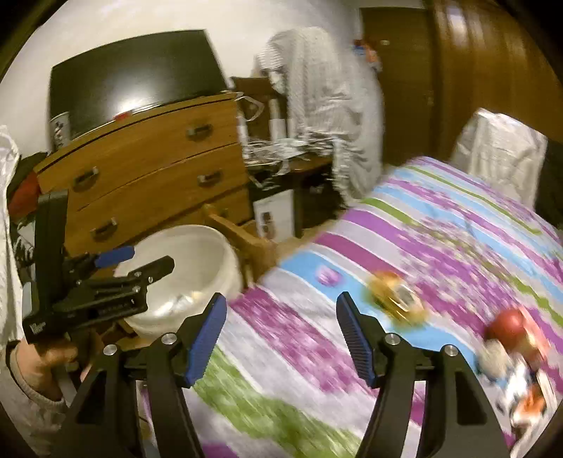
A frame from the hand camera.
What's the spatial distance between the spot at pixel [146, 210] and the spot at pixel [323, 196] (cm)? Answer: 92.3cm or so.
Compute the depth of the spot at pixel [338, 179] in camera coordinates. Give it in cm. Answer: Maybe 114.9cm.
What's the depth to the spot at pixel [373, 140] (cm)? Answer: 153.9cm from the camera.
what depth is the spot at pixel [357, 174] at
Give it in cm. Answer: Its depth is about 131.1cm.
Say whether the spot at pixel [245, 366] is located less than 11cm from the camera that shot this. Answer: no
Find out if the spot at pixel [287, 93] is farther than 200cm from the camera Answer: no
